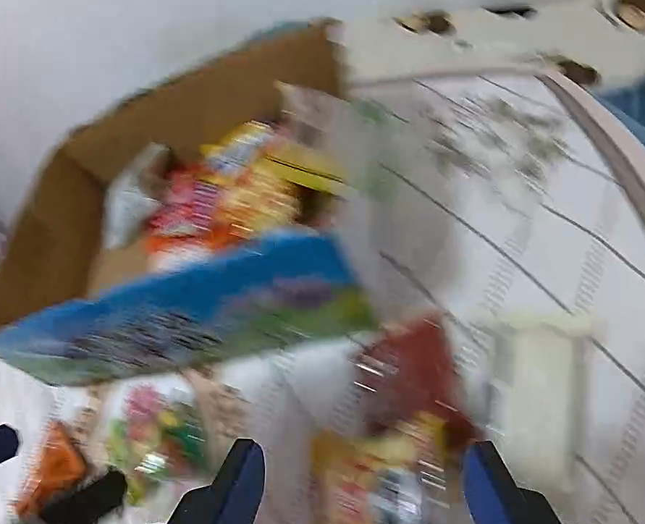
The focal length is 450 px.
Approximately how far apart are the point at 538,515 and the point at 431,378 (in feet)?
0.604

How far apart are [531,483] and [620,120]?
321 millimetres

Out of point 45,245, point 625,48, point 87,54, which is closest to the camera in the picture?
point 45,245

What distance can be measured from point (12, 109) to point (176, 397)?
150.2 centimetres

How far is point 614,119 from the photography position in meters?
0.330

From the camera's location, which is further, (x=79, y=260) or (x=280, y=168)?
(x=79, y=260)

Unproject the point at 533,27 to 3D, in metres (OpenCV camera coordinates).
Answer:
(0.473, -0.580, 0.875)

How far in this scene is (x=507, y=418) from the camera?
0.754ft

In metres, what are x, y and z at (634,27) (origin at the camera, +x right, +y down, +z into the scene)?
(0.660, -0.562, 0.717)

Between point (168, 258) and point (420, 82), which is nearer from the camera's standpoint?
point (168, 258)

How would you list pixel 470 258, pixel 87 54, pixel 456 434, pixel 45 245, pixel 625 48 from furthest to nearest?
pixel 87 54
pixel 625 48
pixel 45 245
pixel 470 258
pixel 456 434

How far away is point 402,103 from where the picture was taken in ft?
1.442

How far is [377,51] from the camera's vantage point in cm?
100.2

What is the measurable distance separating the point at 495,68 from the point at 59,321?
0.492 m

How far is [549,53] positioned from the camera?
83.7 centimetres

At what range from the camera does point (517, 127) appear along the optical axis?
369 millimetres

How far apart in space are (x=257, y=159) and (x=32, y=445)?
35.7cm

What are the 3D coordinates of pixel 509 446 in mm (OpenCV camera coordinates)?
(106, 102, 221)

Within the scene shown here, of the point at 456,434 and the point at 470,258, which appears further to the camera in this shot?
the point at 470,258

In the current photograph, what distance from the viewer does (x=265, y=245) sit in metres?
0.224

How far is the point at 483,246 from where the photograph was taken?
0.297 metres

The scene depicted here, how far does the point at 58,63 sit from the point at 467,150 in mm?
1342

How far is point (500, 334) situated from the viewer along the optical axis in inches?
10.14
